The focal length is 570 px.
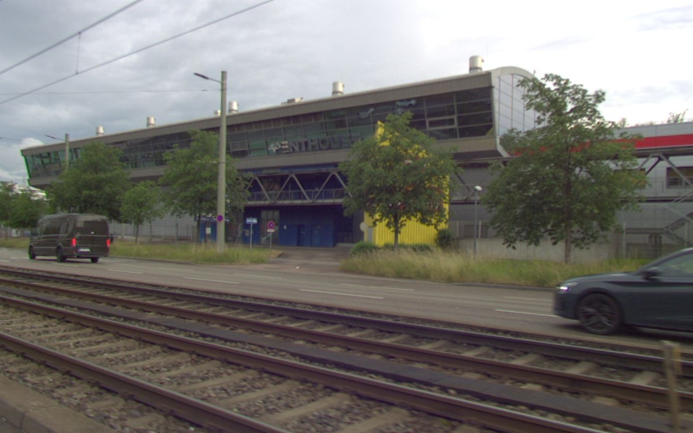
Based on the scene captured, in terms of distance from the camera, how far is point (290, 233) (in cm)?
6332

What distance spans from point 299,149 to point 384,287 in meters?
45.1

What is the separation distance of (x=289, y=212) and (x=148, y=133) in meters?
26.8

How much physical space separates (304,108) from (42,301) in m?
49.9

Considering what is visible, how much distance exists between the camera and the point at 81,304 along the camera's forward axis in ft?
35.2

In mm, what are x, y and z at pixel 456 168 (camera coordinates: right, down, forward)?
(5095, -2194, 26410)

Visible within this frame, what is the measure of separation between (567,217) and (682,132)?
28.1 m

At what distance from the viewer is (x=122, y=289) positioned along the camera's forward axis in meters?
14.4

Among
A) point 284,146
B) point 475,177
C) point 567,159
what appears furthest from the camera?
point 284,146

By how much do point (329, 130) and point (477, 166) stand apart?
16.8 meters

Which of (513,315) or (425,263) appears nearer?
(513,315)

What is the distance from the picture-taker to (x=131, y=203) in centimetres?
4510

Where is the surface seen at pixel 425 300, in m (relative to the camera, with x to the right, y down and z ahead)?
(1.88, 1.95, 13.59)

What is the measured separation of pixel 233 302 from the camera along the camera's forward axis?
11378mm

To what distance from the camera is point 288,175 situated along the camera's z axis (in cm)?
6255

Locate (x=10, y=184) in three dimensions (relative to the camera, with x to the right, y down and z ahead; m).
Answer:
(-47.35, -4.36, 78.85)

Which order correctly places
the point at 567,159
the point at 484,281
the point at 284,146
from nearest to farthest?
the point at 484,281 < the point at 567,159 < the point at 284,146

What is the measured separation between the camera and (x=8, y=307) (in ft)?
35.9

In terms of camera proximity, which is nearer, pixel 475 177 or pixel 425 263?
pixel 425 263

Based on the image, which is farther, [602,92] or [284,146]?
[284,146]

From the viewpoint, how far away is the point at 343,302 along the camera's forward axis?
12.3m

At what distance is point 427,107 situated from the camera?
51.8 metres

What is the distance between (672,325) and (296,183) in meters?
55.9
